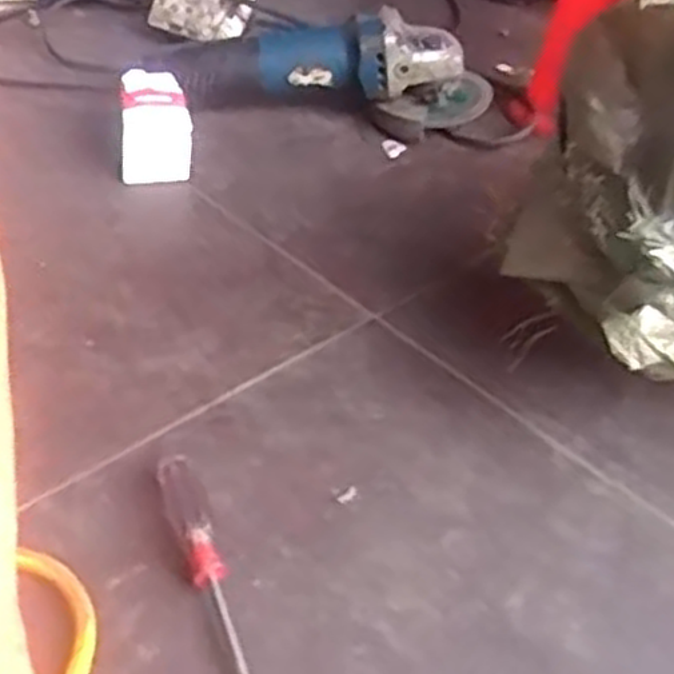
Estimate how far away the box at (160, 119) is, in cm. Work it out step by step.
Opposite edges: (154, 71), (155, 185)
Physical size ~ 9.2 cm
Apparent size = sqrt((155 - 154)**2 + (185 - 71)**2) = 114 px
Focal length ~ 970 px
Distance from the camera = focal length * physical size / apparent size = 970 * 9.2 / 114 = 78.3 cm
